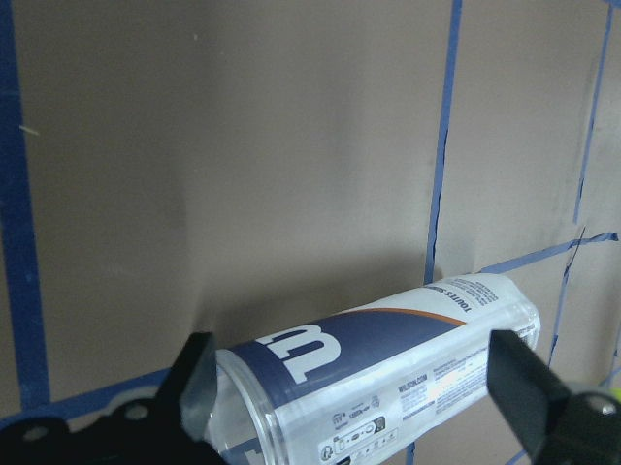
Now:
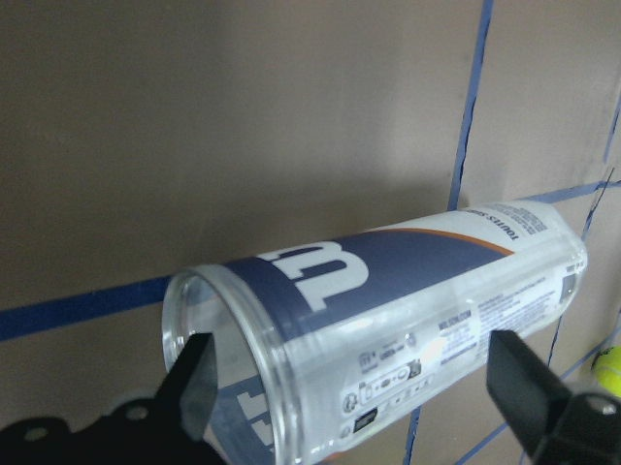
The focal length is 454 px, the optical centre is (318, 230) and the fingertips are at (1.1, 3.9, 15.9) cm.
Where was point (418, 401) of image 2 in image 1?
[390, 452]
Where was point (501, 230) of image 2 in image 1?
[456, 303]
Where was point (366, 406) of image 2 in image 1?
[340, 455]
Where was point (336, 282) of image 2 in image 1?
[315, 359]
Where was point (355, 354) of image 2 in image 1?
[329, 415]
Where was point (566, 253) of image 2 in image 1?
[516, 319]
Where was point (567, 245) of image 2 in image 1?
[517, 312]
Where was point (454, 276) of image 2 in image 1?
[412, 347]
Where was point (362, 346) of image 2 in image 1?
[335, 408]
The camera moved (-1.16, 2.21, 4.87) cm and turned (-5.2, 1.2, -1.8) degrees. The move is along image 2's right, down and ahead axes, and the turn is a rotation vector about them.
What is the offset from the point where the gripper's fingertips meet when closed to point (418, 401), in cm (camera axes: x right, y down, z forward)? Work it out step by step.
Match in image 1: (390, 452)
Lens distortion: small
With the camera's turn undone = (390, 452) rotated by (5.2, -1.2, 1.8) degrees = (372, 404)
Shift in x = 372 - 418 = -46 px
Pixels from centre = 372 - 318 = 54 px
Depth = (focal length * move right - pixels from centre * move ahead) / shift = (454 * (-1.16) - 54 * 4.87) / (-46) = (-526.64 - 262.98) / (-46) = -789.62 / (-46) = 17.2 cm
Right of the camera = (x - centre x) * depth / focal length = (418 - 318) * 17.2 / 454 = 3.8 cm
Down from the camera = (y - centre y) * depth / focal length = (401 - 230) * 17.2 / 454 = 6.5 cm
Offset = (right, down, depth) - fingertips = (3.8, 6.5, 17.2) - (1.1, 3.9, 15.9) = (2.7, 2.6, 1.3) cm
Would the fingertips close on that exact spot? no
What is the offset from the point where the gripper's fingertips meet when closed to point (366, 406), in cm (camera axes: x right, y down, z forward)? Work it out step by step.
Match in image 1: (340, 455)
Lens distortion: small
With the camera's turn undone = (340, 455) rotated by (5.2, -1.2, 1.8) degrees = (324, 406)
Shift in x = 324 - 366 = -42 px
Pixels from centre = 324 - 318 = 6 px
Depth = (focal length * move right - pixels from centre * move ahead) / shift = (454 * (-1.16) - 6 * 4.87) / (-42) = (-526.64 - 29.22) / (-42) = -555.86 / (-42) = 13.2 cm
Right of the camera = (x - centre x) * depth / focal length = (366 - 318) * 13.2 / 454 = 1.4 cm
Down from the camera = (y - centre y) * depth / focal length = (406 - 230) * 13.2 / 454 = 5.1 cm
Offset = (right, down, depth) - fingertips = (1.4, 5.1, 13.2) - (1.1, 3.9, 15.9) = (0.3, 1.2, -2.7) cm
Would the fingertips close on that exact spot? maybe
